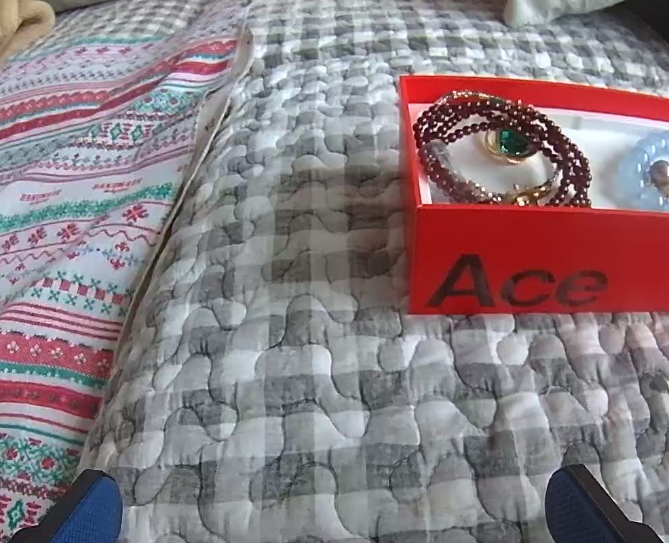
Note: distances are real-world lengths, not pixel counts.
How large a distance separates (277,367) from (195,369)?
3.5cm

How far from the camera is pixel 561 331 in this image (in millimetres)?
187

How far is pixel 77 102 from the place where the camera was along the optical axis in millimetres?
446

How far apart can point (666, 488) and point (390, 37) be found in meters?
0.399

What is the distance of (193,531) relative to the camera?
0.144m

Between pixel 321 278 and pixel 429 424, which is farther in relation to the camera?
pixel 321 278

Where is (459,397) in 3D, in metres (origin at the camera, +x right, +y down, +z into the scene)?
(0.045, 0.045, 0.171)

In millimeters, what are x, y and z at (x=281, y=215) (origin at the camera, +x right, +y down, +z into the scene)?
(-26, -27, 241)

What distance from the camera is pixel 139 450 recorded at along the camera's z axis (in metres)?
0.171

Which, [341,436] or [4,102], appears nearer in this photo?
[341,436]

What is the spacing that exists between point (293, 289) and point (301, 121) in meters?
0.134

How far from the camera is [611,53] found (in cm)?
38.7

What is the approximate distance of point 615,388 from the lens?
0.167 metres

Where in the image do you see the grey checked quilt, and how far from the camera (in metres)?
[336,507], 0.146 metres

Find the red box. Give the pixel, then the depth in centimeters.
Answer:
(592, 270), 17.2 centimeters

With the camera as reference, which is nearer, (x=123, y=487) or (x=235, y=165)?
(x=123, y=487)

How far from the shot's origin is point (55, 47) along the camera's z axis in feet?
1.771

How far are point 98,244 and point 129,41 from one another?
375mm

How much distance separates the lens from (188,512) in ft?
0.490
